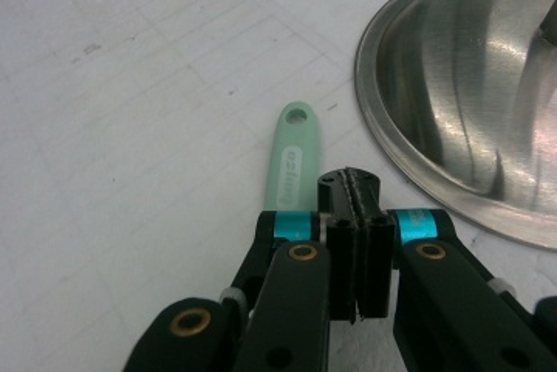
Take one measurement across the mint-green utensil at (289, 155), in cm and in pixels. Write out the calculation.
Physical size ~ 1.7 cm
Endpoints: (271, 154), (319, 158)
Apparent size = sqrt((319 - 271)**2 + (158 - 154)**2) = 48 px
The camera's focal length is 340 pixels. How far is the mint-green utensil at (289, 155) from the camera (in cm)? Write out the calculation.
Distance from the camera = focal length * physical size / apparent size = 340 * 1.7 / 48 = 12.0 cm
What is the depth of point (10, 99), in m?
0.150
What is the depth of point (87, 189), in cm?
12.3
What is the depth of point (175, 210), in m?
0.116
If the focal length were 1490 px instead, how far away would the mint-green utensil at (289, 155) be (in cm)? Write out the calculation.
Distance from the camera = focal length * physical size / apparent size = 1490 * 1.7 / 48 = 52.8 cm
